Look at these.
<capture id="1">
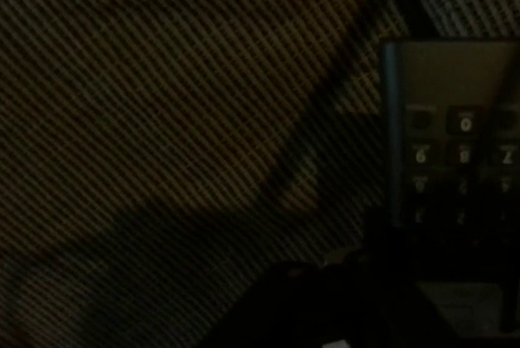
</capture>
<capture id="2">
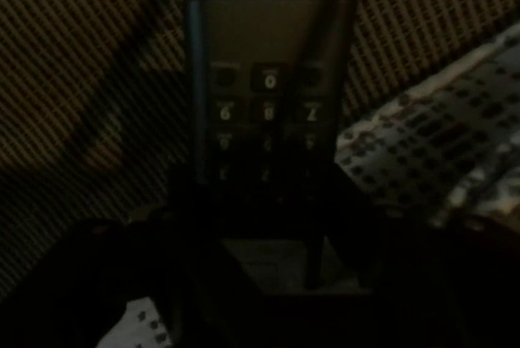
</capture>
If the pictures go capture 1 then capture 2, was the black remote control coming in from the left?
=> no
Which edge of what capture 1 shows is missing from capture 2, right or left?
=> left
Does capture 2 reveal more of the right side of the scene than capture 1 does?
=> yes
